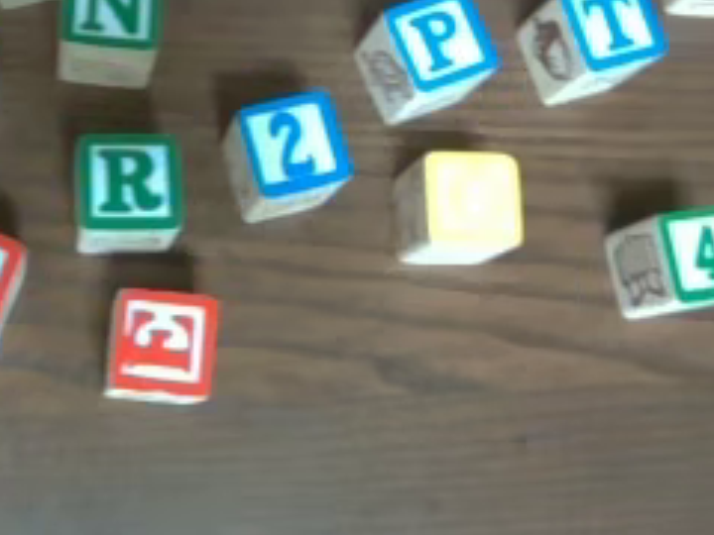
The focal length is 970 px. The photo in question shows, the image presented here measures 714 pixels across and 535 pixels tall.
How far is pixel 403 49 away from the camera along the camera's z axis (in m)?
0.319

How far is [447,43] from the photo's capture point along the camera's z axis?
0.324m

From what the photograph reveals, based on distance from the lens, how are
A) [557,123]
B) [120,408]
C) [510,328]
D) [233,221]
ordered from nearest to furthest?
[120,408] → [233,221] → [510,328] → [557,123]

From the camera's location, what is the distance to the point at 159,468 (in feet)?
0.972

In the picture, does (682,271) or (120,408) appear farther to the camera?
(682,271)

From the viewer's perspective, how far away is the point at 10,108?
30.4cm

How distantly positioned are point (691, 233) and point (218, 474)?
17.0 centimetres

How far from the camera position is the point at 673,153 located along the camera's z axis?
379 mm

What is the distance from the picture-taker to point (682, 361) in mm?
362

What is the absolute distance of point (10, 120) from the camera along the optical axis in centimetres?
30.3

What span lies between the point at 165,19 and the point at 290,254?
0.298ft

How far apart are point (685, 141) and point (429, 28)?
0.114 metres

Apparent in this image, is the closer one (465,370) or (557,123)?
(465,370)

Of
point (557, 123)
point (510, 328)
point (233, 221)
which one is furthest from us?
point (557, 123)

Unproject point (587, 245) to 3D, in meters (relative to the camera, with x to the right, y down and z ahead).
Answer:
(0.077, -0.007, 0.360)

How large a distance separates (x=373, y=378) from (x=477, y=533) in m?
0.060

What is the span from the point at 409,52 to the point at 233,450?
138mm

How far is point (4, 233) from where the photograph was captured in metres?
0.295

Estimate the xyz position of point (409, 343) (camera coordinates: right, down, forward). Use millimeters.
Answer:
(16, 25, 332)

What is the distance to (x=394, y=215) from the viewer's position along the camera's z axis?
339 millimetres

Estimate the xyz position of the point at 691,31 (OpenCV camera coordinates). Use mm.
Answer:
(119, -86, 392)

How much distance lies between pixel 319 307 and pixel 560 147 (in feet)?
0.351
